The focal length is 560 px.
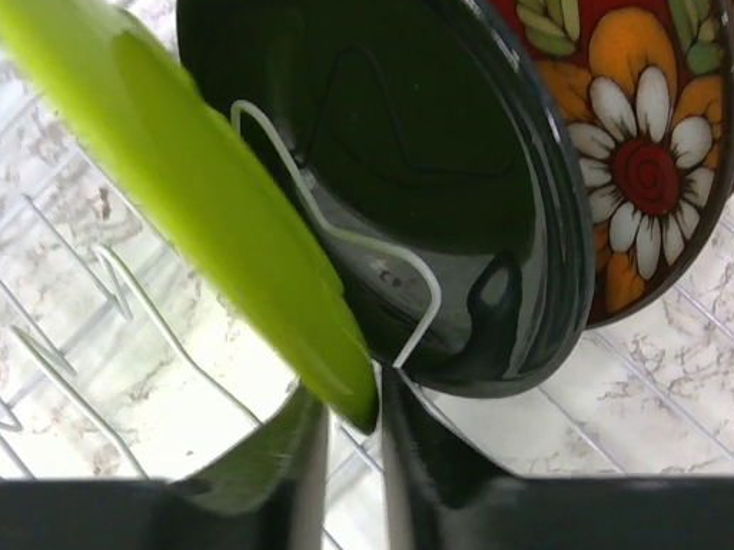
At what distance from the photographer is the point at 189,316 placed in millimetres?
239

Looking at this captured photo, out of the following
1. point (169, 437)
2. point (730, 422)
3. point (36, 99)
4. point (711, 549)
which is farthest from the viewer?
point (36, 99)

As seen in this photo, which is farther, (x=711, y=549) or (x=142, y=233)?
(x=142, y=233)

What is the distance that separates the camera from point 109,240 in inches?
9.83

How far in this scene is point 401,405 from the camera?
112mm

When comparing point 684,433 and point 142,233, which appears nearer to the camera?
point 684,433

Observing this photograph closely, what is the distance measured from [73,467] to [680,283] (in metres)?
0.261

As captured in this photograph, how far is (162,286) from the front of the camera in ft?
0.797

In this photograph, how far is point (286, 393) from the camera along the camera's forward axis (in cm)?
22.8

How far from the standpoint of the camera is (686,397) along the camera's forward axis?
0.210 m

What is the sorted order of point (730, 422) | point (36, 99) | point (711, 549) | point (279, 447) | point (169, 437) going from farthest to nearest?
point (36, 99) > point (169, 437) > point (730, 422) > point (279, 447) > point (711, 549)

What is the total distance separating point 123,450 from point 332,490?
0.283 ft

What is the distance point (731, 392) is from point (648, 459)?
4.0cm

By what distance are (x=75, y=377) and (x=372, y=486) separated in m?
0.138

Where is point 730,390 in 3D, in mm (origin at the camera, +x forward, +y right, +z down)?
(208, 137, 44)

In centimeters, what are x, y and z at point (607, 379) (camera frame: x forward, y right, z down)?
(21.4, 9.3, 4.0)

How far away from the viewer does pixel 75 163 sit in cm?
25.9

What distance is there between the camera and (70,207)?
0.836 ft

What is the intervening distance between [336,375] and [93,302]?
176 millimetres

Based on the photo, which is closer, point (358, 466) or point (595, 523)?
point (595, 523)

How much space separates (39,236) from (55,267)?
0.018 m

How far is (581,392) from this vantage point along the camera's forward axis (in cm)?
21.4

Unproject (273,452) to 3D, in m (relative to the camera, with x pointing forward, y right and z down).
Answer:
(0.088, -0.015, 0.028)
